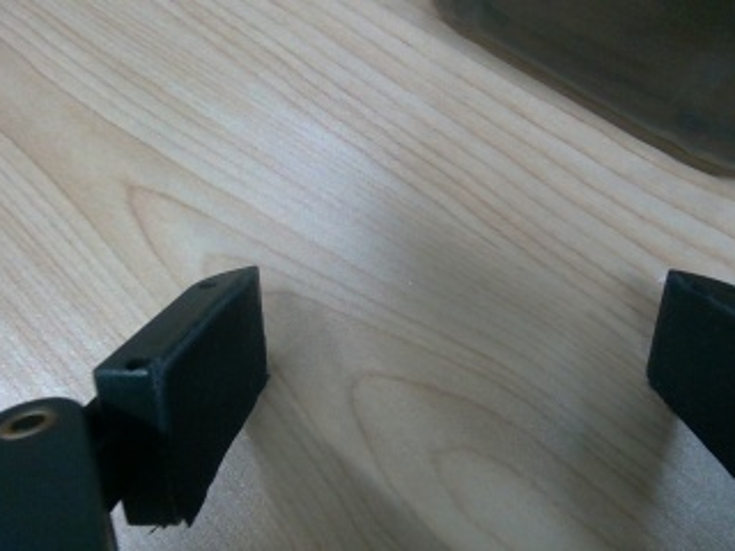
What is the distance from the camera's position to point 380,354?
10.3 centimetres

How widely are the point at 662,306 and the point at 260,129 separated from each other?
10.5 cm

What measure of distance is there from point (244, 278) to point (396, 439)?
1.63 inches

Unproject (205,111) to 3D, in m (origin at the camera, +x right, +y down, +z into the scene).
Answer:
(-0.044, -0.045, 0.140)

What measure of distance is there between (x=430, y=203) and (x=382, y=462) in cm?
6.0

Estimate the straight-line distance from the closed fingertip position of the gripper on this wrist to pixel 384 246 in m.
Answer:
0.020

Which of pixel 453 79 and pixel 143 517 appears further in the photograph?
pixel 453 79

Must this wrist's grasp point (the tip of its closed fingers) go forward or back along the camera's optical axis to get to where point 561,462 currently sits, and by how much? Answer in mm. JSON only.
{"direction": "back", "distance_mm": 21}

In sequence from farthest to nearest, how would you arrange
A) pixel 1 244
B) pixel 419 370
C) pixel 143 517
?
pixel 1 244, pixel 419 370, pixel 143 517

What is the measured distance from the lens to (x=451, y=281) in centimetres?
11.0

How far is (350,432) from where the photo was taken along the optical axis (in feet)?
0.317

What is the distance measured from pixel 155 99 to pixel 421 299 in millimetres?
95

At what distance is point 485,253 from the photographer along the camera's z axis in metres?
0.113

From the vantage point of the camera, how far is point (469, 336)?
10.4cm

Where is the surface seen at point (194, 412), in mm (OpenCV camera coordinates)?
(-23, 18, 68)

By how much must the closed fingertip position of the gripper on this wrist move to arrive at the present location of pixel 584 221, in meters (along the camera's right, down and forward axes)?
(0.033, -0.019, 0.003)

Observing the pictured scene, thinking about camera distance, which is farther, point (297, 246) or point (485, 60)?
point (485, 60)

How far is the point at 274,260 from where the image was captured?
4.57 inches

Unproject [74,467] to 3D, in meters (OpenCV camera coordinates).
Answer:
(-0.030, 0.019, 0.053)

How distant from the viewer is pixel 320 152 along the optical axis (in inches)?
5.12

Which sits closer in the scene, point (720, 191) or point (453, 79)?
point (720, 191)

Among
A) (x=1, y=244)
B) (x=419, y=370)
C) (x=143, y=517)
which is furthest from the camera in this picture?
(x=1, y=244)

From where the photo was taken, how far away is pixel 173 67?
0.489 feet

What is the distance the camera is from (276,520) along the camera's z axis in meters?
0.091

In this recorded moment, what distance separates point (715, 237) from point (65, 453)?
0.421ft

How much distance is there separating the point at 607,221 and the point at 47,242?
0.434ft

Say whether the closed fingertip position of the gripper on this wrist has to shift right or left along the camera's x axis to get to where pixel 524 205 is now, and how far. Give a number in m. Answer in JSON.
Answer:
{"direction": "right", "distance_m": 0.020}
